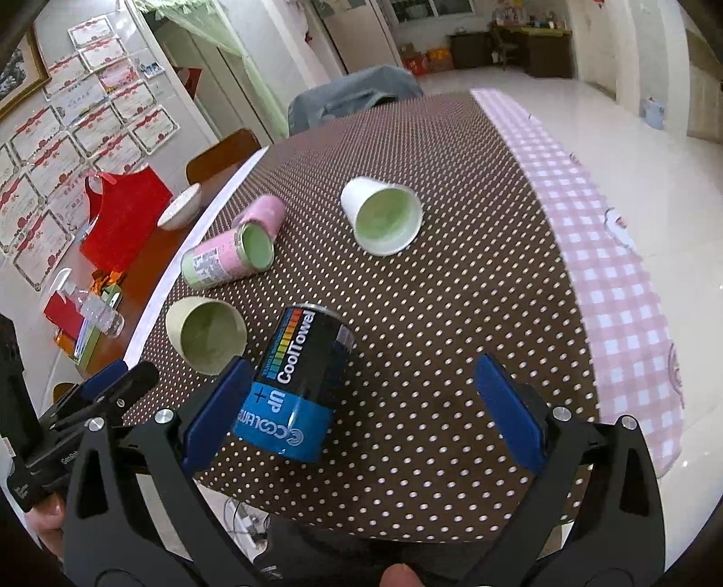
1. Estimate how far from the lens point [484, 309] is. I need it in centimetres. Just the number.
21.3
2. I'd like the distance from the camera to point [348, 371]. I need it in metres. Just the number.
0.225
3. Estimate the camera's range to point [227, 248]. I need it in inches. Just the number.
12.3
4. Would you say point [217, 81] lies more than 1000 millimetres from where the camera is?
Yep.
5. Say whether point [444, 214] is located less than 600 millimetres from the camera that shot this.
Yep.
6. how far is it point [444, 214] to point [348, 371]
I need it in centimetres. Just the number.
19.8
